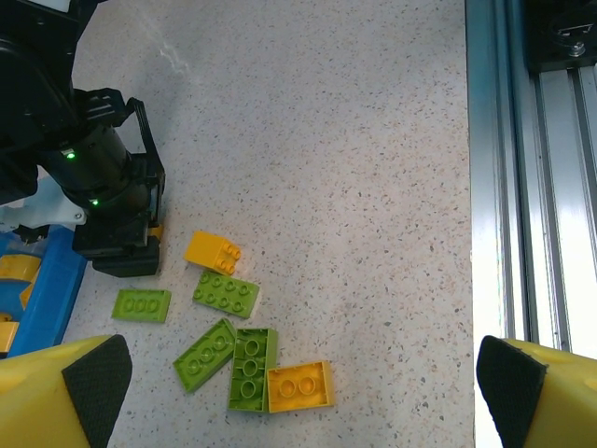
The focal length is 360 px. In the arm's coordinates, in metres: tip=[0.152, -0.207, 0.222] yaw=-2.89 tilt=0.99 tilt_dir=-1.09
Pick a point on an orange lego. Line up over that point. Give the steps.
Orange lego: pixel (299, 385)
Where the gripper would land: (400, 393)
Gap right in the image: about -0.071 m
Gap up in the image: about 0.005 m
Image right, in the arm's axes = (cos(yaw), sin(yaw)) = (cos(-2.89), sin(-2.89)) = (-0.969, -0.249)
Image up, in the arm's axes = (-sin(yaw), cos(yaw)) = (0.249, -0.969)
Move = gap right * image right + gap up * image up = -0.071 * (-0.969, -0.249) + 0.005 * (0.249, -0.969) = (0.070, 0.013) m
New position = tip + move = (0.152, -0.207) + (0.070, 0.013) = (0.222, -0.194) m
Distance to move = sqrt(0.070^2 + 0.013^2) = 0.071 m
Already lined up (within 0.02 m)? 0.071 >= 0.02, so no
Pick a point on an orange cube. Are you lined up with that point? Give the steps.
Orange cube: pixel (213, 253)
Where the gripper would land: (400, 393)
Gap right in the image: about -0.155 m
Gap up in the image: about 0.120 m
Image right, in the arm's axes = (cos(yaw), sin(yaw)) = (cos(-2.89), sin(-2.89)) = (-0.969, -0.249)
Image up, in the arm's axes = (-sin(yaw), cos(yaw)) = (0.249, -0.969)
Move = gap right * image right + gap up * image up = -0.155 * (-0.969, -0.249) + 0.120 * (0.249, -0.969) = (0.180, -0.078) m
New position = tip + move = (0.152, -0.207) + (0.180, -0.078) = (0.332, -0.285) m
Distance to move = sqrt(0.180^2 + (-0.078)^2) = 0.196 m
Lined up (within 0.02 m)? 0.196 >= 0.02, so no
